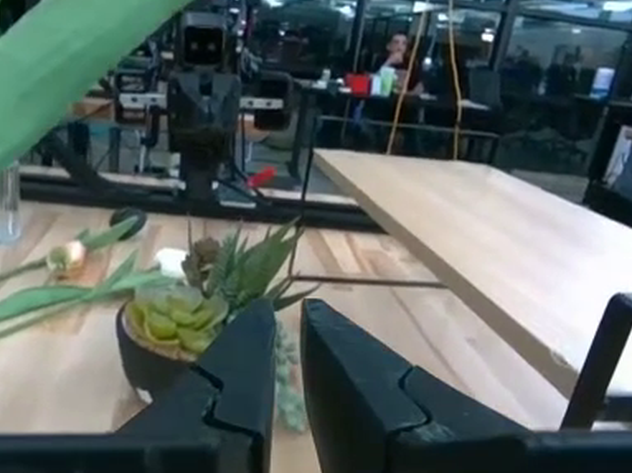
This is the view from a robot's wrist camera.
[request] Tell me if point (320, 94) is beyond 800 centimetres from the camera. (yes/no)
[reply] no
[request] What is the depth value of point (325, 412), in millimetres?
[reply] About 88 millimetres from the camera.
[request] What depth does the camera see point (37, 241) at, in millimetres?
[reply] It's 568 millimetres away.
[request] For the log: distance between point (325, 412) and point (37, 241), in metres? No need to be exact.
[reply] They're about 0.57 metres apart.
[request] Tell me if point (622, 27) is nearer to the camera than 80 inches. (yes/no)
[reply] no
